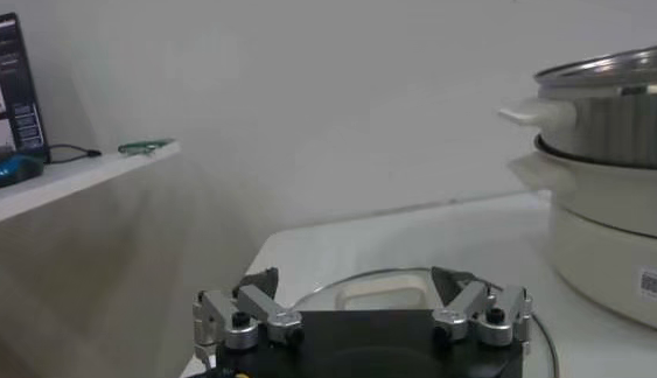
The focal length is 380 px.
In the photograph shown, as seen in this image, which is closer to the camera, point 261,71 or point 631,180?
point 631,180

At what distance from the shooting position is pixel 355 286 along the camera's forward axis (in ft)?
1.22

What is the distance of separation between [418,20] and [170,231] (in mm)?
610

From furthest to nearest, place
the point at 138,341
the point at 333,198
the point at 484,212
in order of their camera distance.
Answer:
the point at 138,341, the point at 333,198, the point at 484,212

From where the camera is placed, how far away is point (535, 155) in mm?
396

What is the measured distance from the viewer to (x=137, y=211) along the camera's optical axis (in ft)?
2.54

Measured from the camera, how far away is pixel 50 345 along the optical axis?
0.89 metres

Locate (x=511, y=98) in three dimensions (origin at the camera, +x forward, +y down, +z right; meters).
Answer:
(0.640, -0.154, 0.312)

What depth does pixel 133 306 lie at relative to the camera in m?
0.84

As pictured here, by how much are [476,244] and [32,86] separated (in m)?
0.75

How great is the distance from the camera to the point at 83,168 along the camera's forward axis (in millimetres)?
473

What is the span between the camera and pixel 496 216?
0.60 m

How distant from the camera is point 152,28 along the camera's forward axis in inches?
26.40

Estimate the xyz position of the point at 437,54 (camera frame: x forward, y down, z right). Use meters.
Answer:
(0.634, -0.225, 0.182)

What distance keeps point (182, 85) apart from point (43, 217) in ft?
1.38

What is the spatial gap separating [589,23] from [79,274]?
1076mm

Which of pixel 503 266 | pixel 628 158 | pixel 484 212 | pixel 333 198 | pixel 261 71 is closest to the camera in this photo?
pixel 628 158

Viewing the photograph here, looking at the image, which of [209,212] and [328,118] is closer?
[328,118]

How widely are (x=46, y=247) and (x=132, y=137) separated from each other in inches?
13.03

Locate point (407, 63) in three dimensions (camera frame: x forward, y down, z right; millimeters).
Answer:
(643, -212, 135)

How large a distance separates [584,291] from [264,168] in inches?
20.87

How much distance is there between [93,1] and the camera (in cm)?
66.8

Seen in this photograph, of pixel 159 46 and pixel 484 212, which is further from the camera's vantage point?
pixel 159 46
